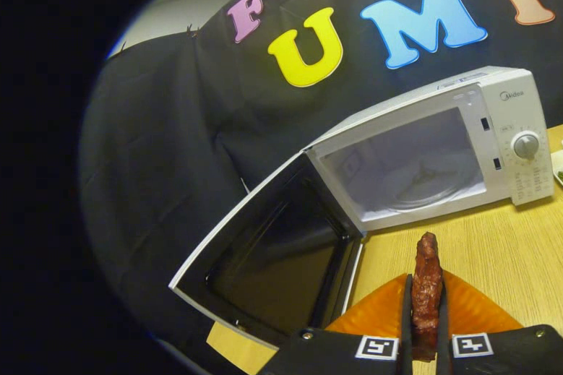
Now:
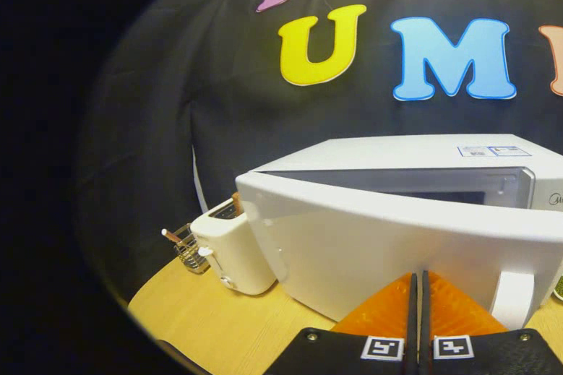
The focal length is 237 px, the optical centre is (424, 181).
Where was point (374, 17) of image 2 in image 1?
[343, 14]
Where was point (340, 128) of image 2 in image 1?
[355, 106]
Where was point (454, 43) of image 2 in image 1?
[418, 12]
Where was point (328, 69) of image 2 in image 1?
[326, 65]
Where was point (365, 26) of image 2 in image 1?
[339, 23]
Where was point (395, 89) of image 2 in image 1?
[386, 61]
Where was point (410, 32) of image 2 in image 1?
[378, 15]
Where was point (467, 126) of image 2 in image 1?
[458, 73]
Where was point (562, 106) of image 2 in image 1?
[533, 33]
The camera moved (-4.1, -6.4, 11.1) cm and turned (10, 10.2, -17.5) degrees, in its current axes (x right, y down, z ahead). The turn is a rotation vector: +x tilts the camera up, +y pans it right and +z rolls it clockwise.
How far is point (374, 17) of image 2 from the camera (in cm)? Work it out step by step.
In image 1: (343, 14)
Lens distortion: too large to triangulate
Estimated depth ≈ 53.1 cm
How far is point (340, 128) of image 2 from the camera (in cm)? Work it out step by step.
In image 1: (355, 106)
Lens distortion: too large to triangulate
Estimated depth ≈ 64.1 cm
